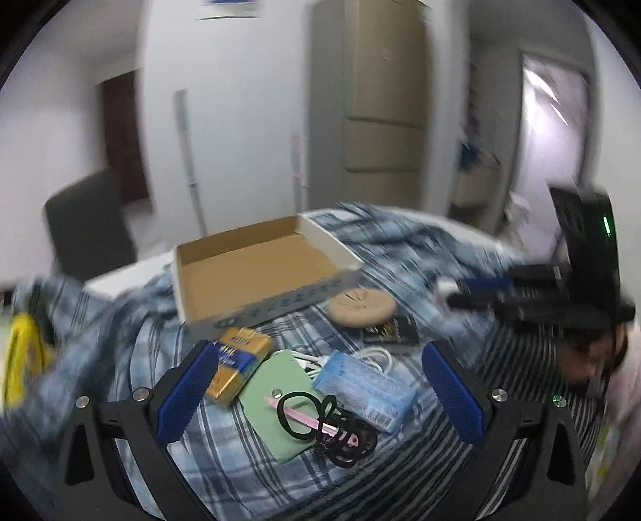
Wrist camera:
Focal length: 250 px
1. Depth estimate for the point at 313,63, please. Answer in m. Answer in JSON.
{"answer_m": 1.02}
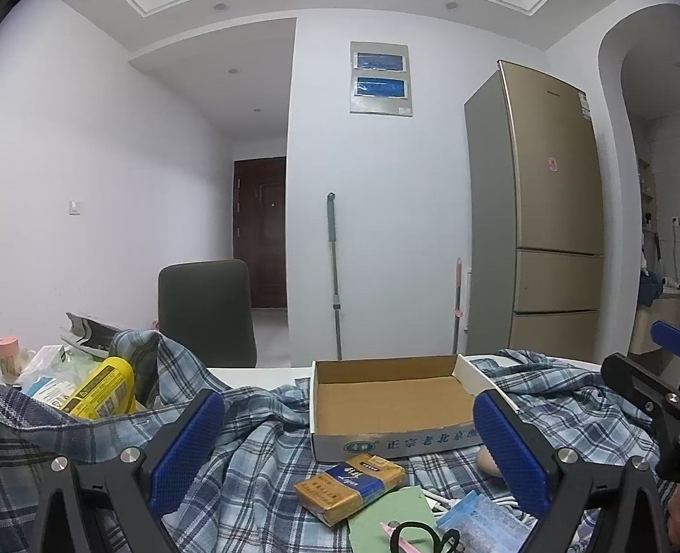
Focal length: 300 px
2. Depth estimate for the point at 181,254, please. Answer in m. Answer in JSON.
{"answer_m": 2.66}
